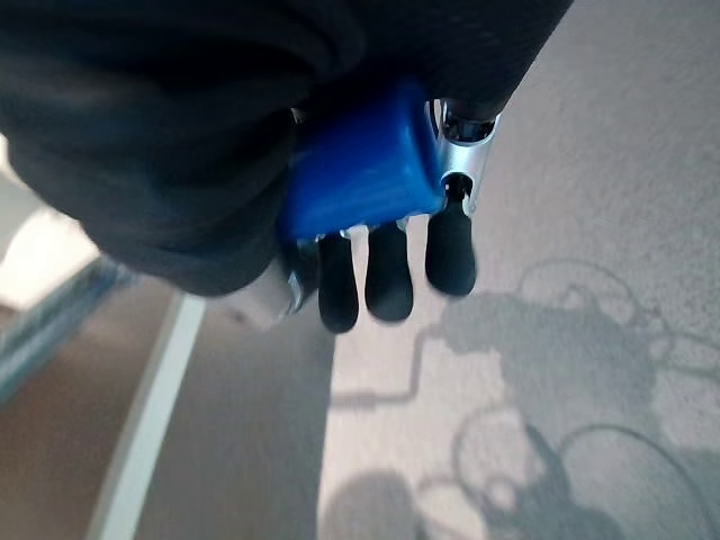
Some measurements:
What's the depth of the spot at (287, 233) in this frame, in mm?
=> About 100 mm from the camera.
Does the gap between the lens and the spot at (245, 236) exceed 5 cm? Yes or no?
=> yes
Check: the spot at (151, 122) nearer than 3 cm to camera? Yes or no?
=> no
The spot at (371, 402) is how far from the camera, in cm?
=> Estimated at 46.9 cm.
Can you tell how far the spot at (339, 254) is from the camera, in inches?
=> About 5.5 in.
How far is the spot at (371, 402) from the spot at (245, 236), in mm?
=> That's roughly 429 mm.
